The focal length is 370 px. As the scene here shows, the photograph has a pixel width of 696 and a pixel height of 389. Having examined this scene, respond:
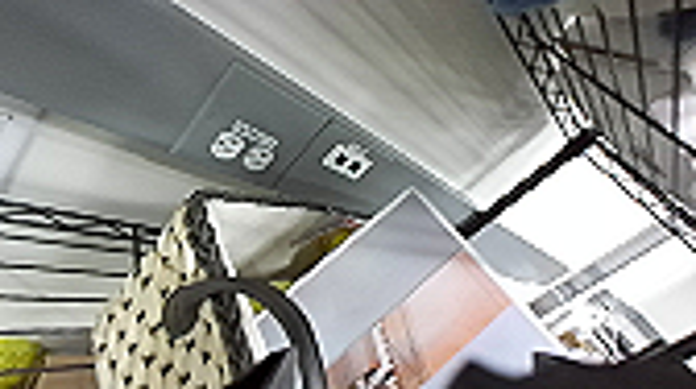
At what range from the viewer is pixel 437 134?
59.0cm

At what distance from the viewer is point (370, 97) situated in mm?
489

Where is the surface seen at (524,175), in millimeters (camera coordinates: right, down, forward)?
(379, -61, 777)

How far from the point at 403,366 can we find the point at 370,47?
0.346 m

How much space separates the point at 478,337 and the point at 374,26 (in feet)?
1.117

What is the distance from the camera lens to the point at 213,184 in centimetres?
48.6

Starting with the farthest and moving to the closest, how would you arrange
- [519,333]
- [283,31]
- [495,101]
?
[495,101], [283,31], [519,333]

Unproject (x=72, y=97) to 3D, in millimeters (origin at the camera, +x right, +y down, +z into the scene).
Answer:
(-227, -91, 310)

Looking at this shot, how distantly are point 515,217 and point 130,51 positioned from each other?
829 millimetres

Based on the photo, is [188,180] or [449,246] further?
[188,180]

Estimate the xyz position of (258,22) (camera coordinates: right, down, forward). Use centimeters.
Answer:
(-8.3, -17.9, 36.3)

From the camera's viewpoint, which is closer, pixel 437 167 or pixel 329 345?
pixel 329 345

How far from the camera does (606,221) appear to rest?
46.02 inches

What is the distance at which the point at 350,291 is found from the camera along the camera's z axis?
0.942ft

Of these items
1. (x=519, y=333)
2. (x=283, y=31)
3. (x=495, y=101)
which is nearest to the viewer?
(x=519, y=333)

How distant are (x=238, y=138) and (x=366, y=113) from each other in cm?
18.8

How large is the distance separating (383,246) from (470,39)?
0.337m

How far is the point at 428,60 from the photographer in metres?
0.480

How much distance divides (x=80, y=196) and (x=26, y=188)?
48 millimetres

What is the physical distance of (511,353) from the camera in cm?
26.6

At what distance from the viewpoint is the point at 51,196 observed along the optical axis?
1.348 feet

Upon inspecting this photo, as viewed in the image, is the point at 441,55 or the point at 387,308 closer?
the point at 387,308

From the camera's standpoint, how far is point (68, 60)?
29.0 centimetres
